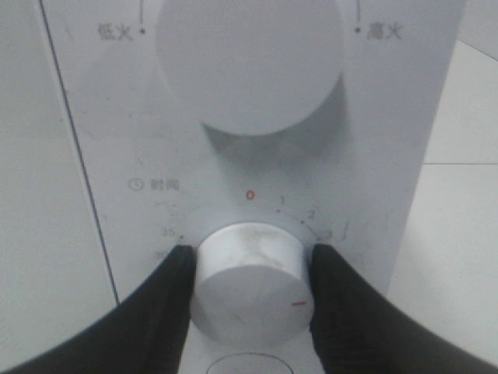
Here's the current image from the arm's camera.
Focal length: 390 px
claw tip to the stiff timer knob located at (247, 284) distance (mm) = 14
